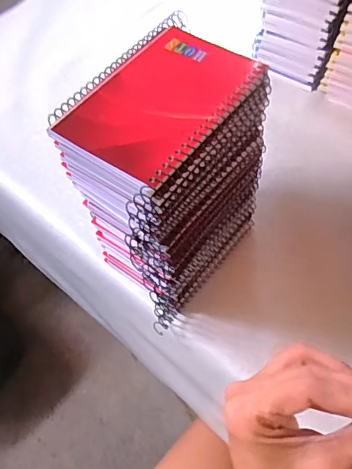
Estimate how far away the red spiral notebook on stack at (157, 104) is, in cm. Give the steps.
Endpoints: (49, 130), (266, 70)
Physical span: about 14.7 cm
Apparent span = sqrt((266 - 49)^2 + (130 - 70)^2) = 225 px
Focal length: about 430 px
Distance = focal length * physical span / apparent span = 430 * 14.7 / 225 = 28.1 cm
